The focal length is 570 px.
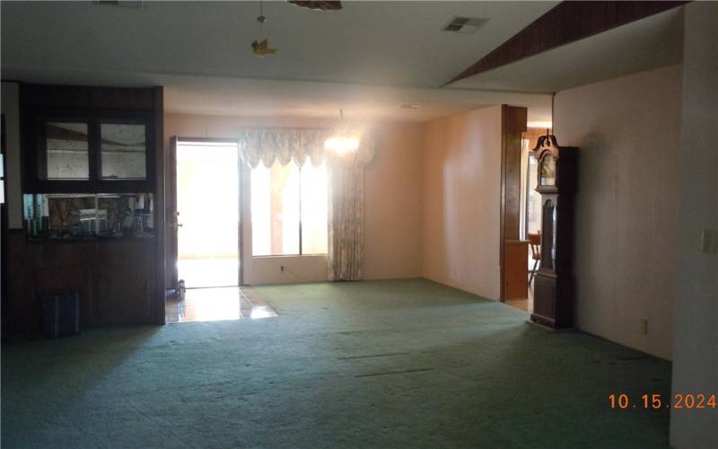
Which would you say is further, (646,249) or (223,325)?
(223,325)

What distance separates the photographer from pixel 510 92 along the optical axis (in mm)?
6340

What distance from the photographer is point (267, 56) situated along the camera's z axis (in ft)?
16.5

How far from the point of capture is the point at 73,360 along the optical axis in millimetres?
4844

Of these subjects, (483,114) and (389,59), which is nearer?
(389,59)

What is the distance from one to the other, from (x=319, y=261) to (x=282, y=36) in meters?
4.88

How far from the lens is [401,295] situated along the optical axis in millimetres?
7781

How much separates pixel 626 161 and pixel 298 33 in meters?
3.22

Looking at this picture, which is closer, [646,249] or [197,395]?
[197,395]

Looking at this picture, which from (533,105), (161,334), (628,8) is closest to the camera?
(628,8)

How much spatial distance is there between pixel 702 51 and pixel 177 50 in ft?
12.8

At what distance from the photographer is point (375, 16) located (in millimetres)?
4355

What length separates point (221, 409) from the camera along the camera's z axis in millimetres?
3754

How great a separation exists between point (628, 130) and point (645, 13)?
1890 millimetres

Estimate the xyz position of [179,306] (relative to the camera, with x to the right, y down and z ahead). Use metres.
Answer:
(-2.24, 1.03, 7.11)

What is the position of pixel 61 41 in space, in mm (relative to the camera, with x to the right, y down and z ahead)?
(-2411, -1480, 4609)

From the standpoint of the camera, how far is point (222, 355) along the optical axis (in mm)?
4953

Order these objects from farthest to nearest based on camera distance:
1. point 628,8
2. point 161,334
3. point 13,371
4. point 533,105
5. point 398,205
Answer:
point 398,205 > point 533,105 > point 161,334 > point 13,371 > point 628,8

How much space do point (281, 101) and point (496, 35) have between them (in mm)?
3241

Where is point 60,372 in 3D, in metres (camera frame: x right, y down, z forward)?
(-2.38, 1.18, 4.53)

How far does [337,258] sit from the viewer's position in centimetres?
899

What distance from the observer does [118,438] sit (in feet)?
10.8

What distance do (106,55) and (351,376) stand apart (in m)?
3.42
